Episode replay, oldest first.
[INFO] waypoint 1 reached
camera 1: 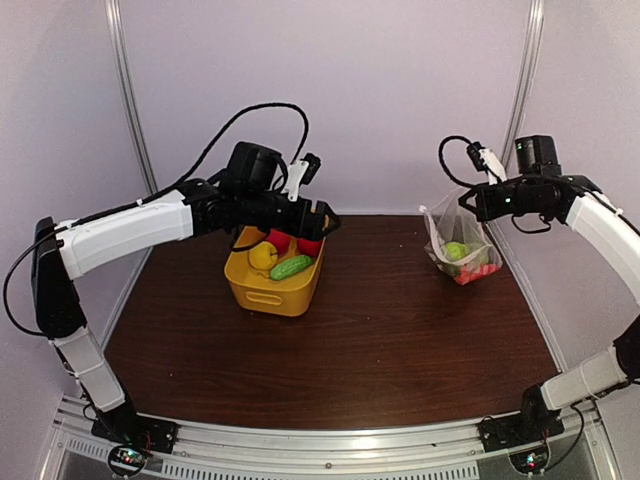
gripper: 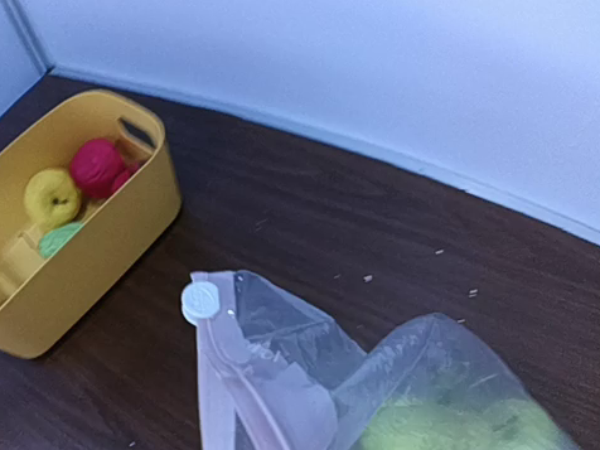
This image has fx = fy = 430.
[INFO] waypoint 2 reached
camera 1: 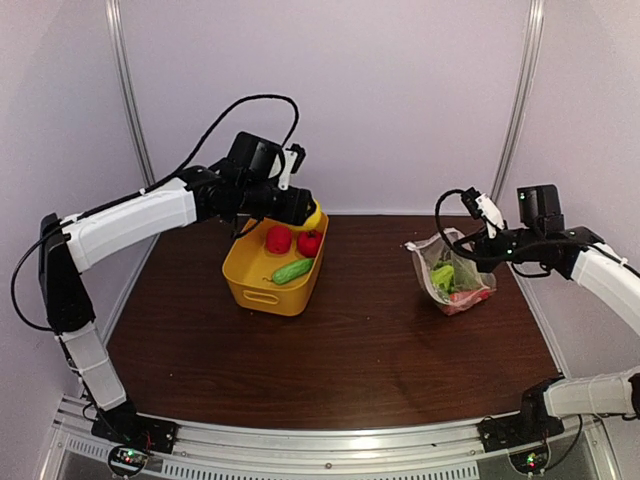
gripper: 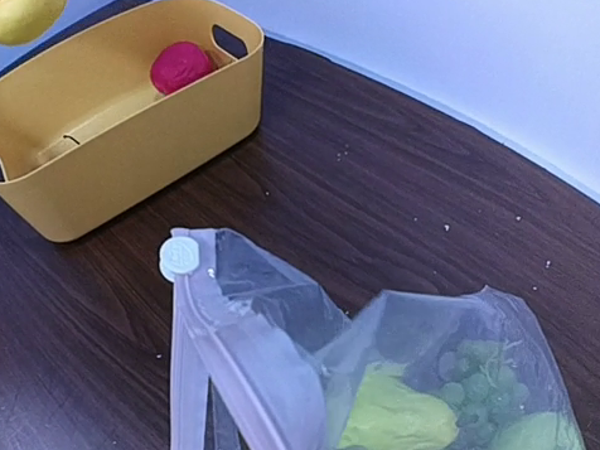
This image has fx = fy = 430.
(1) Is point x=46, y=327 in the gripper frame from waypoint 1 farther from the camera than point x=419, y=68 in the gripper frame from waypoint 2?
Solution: no
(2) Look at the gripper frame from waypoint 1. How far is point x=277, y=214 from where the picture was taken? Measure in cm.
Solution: roughly 49.5 cm
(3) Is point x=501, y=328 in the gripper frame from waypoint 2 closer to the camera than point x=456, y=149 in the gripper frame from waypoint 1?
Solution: yes
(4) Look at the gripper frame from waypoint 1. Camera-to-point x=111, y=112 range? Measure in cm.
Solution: roughly 49.5 cm
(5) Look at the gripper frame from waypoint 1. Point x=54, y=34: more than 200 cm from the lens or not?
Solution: no
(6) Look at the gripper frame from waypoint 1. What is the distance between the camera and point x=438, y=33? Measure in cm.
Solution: roughly 39.3 cm
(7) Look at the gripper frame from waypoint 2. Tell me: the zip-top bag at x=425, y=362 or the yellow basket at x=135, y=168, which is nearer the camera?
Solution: the zip-top bag
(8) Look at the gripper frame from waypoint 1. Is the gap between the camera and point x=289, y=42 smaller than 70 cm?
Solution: yes
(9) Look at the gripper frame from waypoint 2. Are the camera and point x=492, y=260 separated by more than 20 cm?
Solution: yes
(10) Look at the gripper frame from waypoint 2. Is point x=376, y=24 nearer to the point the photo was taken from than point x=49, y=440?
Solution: no
